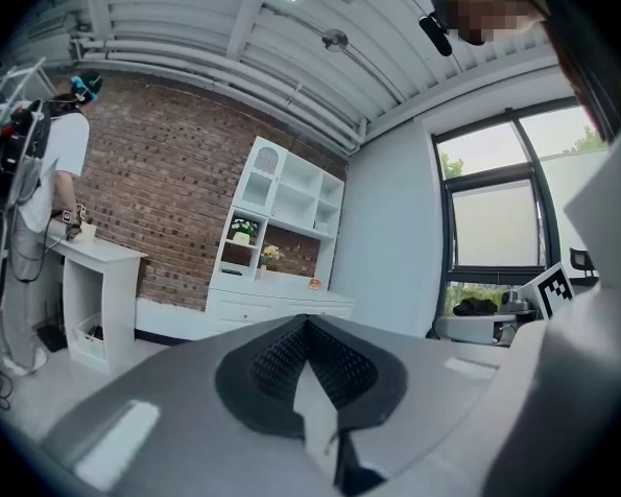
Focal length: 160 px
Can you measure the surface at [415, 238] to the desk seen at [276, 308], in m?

approx. 1.221 m

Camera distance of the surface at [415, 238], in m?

approx. 1.209 m

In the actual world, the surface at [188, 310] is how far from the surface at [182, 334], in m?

approx. 0.231 m

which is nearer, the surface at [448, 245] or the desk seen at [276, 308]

the desk seen at [276, 308]

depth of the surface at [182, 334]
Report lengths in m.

approx. 1.040 m

